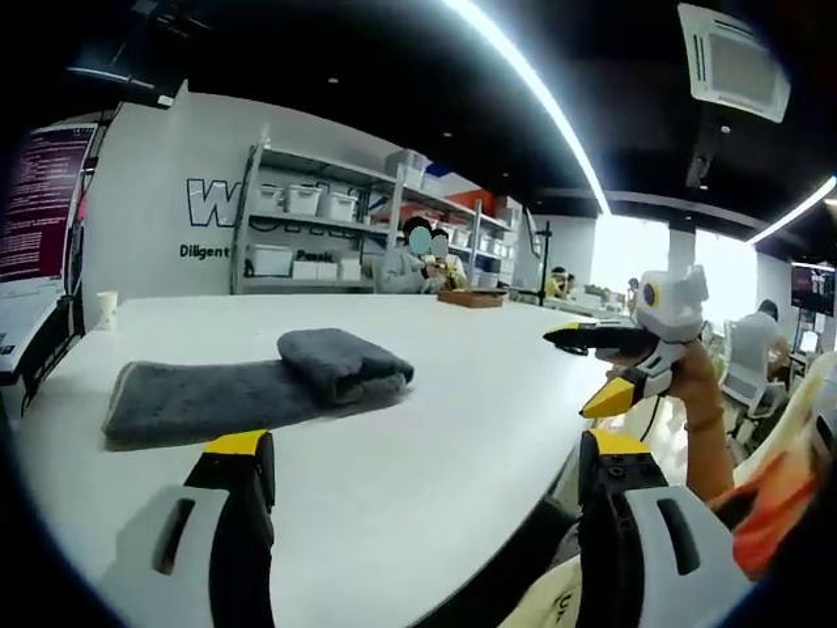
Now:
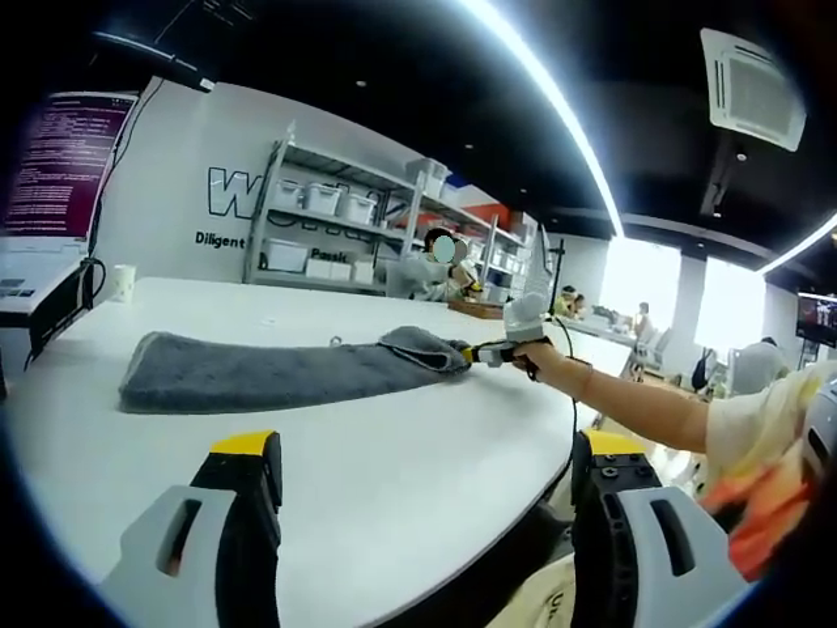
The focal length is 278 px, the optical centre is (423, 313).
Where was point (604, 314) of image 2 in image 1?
[596, 293]
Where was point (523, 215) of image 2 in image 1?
[507, 199]
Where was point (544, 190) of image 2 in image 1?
[527, 173]
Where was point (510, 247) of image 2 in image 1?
[497, 232]
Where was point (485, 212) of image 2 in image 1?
[469, 199]
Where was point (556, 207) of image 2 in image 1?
[540, 189]
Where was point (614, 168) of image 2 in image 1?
[596, 147]
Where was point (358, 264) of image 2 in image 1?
[345, 262]
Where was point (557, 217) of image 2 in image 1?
[542, 199]
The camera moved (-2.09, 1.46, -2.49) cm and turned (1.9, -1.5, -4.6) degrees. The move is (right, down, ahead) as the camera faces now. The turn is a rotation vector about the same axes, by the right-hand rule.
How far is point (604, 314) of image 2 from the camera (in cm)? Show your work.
In image 1: (596, 293)
Lens distortion: too large to triangulate
Estimated depth ~ 332.1 cm
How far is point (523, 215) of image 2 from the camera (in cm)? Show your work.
In image 1: (507, 199)
Lens distortion: too large to triangulate
Estimated depth ~ 501.2 cm
